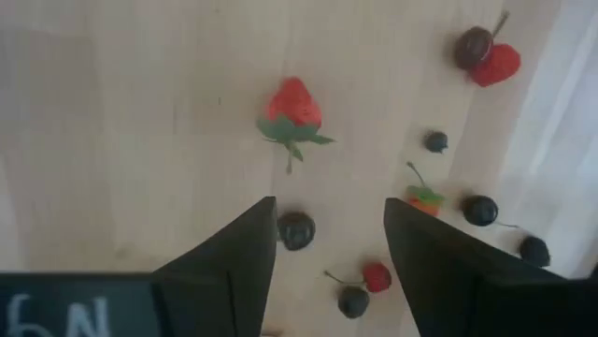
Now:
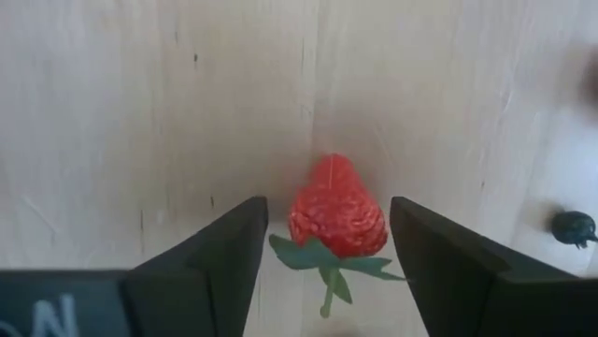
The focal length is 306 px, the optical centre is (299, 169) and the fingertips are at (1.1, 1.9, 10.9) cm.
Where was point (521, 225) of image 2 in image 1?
[408, 141]
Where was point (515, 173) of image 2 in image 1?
[404, 106]
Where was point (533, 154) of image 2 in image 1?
[414, 96]
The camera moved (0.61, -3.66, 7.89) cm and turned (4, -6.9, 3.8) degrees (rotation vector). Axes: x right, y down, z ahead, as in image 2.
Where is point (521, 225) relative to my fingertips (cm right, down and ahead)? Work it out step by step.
In image 1: (408, 141)
Lens distortion: small
With the camera's turn undone = (408, 141) rotated by (-4, 6.9, -3.8) degrees = (449, 153)
Parallax in x = 449 − 521 = -72 px
Pixels from centre = 449 − 299 = 150 px
Depth = (focal length × move right − pixels from centre × move ahead) / parallax = (306 × 0.61 − 150 × 7.89) / (-72) = (186.66 − 1183.5) / (-72) = -996.84 / (-72) = 13.8 cm
Right of the camera = (x − centre x) × depth / focal length = (521 − 299) × 13.8 / 306 = 10.0 cm
Down from the camera = (y − centre y) × depth / focal length = (225 − 169) × 13.8 / 306 = 2.5 cm
Offset = (right, down, depth) − fingertips = (10.0, 2.5, 13.8) − (1.1, 1.9, 10.9) = (8.9, 0.6, 2.9) cm
Would closing now pinch that exact spot? no
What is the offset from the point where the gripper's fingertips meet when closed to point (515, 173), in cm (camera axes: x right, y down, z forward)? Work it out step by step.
In image 1: (404, 106)
Lens distortion: small
With the camera's turn undone = (404, 106) rotated by (-4, 6.9, -3.8) degrees = (441, 117)
Parallax in x = 441 − 515 = -74 px
Pixels from centre = 441 − 299 = 142 px
Depth = (focal length × move right − pixels from centre × move ahead) / parallax = (306 × 0.61 − 142 × 7.89) / (-74) = (186.66 − 1120.38) / (-74) = -933.72 / (-74) = 12.6 cm
Right of the camera = (x − centre x) × depth / focal length = (515 − 299) × 12.6 / 306 = 8.9 cm
Down from the camera = (y − centre y) × depth / focal length = (173 − 169) × 12.6 / 306 = 0.2 cm
Offset = (right, down, depth) − fingertips = (8.9, 0.2, 12.6) − (1.1, 1.9, 10.9) = (7.8, -1.7, 1.7) cm
Would closing now pinch that exact spot? no
